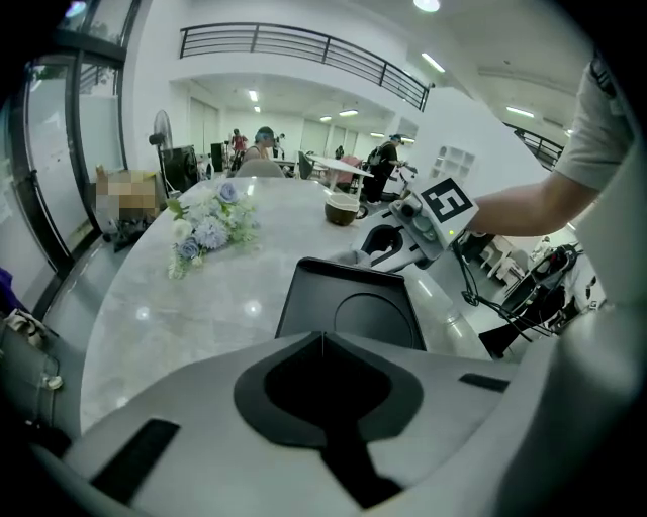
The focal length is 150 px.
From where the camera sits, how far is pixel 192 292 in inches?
7.45

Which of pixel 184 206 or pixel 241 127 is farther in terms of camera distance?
pixel 241 127

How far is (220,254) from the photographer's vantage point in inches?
10.22

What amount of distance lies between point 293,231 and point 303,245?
2.41 inches

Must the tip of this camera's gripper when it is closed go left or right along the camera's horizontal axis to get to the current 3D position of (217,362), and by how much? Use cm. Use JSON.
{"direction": "left", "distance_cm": 5.8}

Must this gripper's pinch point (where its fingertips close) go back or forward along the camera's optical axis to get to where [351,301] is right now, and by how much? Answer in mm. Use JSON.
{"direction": "forward", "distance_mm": 39}

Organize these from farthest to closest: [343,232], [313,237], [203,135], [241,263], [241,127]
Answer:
[241,127], [203,135], [343,232], [313,237], [241,263]

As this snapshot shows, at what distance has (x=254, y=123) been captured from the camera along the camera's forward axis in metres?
3.66

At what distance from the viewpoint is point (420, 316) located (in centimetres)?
23.8

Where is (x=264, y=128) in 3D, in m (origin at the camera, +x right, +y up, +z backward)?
(-0.639, 1.461, -1.351)

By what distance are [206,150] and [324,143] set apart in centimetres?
386.9

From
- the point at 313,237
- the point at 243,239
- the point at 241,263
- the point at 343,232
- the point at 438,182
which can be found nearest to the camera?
the point at 438,182

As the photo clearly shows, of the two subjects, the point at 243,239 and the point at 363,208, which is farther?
the point at 363,208

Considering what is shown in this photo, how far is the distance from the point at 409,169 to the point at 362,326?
13.140ft

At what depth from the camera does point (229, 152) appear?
384.8 centimetres

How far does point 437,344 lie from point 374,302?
0.567 feet

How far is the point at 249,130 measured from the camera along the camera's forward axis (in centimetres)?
373.6

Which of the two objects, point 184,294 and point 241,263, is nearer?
point 184,294

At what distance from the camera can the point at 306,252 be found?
31.3cm

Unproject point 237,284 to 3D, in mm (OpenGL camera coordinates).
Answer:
(-132, -40, -221)

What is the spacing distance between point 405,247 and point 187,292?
1.074 ft

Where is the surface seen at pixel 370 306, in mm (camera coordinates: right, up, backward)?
(50, -49, -148)

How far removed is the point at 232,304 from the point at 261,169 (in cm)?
96.8

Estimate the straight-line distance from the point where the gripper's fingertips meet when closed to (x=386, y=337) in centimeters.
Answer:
6.3

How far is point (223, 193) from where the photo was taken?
0.772ft

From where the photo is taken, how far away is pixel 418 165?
297.4 cm

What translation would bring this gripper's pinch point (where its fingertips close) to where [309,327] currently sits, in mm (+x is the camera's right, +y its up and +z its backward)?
(-18, -8, -19)
